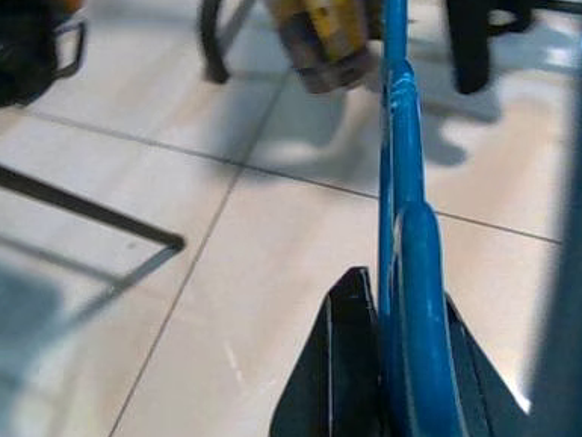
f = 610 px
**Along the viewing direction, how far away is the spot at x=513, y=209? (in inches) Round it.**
31

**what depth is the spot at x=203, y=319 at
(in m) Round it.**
0.83

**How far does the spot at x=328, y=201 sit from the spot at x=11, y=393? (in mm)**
493

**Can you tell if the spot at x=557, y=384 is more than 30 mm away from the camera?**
Yep.

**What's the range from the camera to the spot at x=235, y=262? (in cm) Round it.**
85

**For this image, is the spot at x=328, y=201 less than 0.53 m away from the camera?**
Nope.

